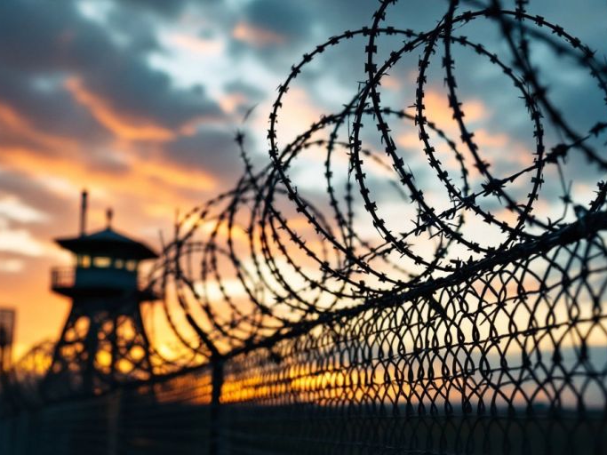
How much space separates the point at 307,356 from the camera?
498 cm

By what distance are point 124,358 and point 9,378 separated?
21.0m

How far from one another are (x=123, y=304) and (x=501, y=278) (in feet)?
21.0

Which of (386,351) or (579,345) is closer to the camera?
(579,345)

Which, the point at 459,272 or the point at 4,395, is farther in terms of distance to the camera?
the point at 4,395

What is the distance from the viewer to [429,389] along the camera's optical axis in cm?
336

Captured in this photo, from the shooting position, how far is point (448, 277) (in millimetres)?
3283

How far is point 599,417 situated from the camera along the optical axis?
223 cm

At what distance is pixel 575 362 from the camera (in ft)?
7.55

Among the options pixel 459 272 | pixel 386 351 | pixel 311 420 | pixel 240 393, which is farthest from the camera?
pixel 240 393

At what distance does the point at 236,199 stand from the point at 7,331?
62.4 meters

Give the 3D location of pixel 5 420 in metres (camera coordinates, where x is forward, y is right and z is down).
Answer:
(34.19, -10.99, 7.14)

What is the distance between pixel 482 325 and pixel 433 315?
1.61ft

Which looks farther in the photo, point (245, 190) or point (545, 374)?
point (245, 190)

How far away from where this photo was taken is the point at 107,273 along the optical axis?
1462 inches

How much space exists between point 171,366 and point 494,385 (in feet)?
17.2

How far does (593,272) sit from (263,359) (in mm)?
3775

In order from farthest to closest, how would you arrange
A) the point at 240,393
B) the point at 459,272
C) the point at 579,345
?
the point at 240,393 > the point at 459,272 > the point at 579,345

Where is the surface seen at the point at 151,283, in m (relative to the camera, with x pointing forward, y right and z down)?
(6.95, -1.14, 0.42)

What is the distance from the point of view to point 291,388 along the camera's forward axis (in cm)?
519

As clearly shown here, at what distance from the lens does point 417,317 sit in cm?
356

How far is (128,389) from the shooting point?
35.4ft

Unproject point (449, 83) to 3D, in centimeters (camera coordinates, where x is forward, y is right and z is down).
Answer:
(276, 44, -43)
